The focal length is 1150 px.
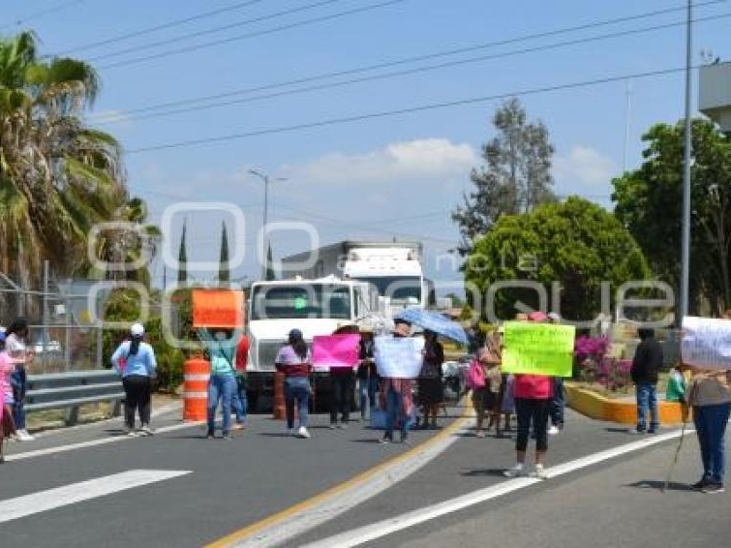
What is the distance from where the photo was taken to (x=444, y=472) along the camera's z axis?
41.1 feet

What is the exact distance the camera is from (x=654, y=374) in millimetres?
16985

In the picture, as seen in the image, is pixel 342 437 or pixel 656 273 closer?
pixel 342 437

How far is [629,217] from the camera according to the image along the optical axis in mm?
37877

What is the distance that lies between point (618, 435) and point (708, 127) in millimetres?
20136

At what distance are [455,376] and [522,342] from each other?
39.4ft

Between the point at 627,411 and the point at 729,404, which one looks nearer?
the point at 729,404

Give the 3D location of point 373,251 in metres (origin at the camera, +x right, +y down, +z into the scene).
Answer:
(0.22, -0.66, 33.13)

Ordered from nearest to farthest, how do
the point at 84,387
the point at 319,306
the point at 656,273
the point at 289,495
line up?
the point at 289,495
the point at 84,387
the point at 319,306
the point at 656,273

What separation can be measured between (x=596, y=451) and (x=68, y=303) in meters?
10.5

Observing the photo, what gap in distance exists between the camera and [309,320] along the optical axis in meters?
22.7

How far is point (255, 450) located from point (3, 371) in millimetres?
3284

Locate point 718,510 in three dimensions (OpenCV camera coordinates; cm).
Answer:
(305, 205, 991)

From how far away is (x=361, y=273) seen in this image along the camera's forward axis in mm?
32250

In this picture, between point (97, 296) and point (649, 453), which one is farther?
point (97, 296)

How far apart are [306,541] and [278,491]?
8.23 ft

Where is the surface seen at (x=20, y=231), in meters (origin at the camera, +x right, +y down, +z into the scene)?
(-6.61, -0.81, 21.93)

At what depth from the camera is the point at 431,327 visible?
18457 millimetres

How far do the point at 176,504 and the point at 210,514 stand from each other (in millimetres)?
628

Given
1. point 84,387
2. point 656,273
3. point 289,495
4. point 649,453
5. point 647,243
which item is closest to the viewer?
point 289,495

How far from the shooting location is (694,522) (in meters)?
9.32

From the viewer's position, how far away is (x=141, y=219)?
42531mm

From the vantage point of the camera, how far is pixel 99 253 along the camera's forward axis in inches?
1092
